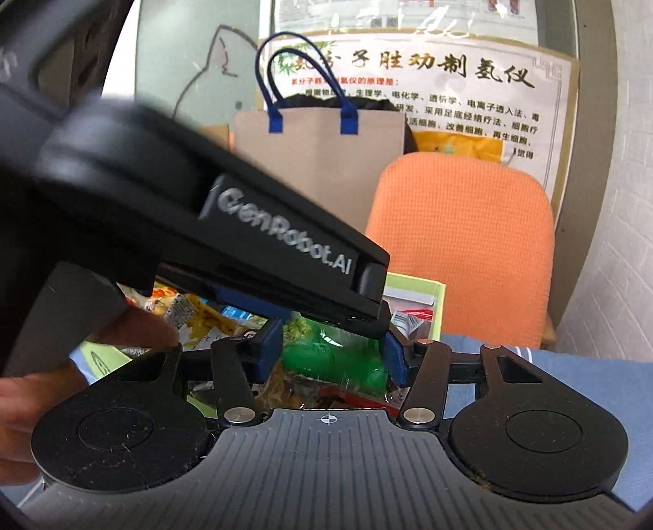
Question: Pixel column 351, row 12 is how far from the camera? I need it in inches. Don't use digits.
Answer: twenty-six inches

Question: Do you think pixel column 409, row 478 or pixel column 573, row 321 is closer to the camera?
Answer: pixel column 409, row 478

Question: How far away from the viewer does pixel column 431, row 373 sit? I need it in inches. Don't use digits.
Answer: three inches

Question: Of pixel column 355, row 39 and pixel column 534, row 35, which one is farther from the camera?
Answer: pixel column 355, row 39

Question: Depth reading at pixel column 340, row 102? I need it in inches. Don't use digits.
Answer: twenty-three inches

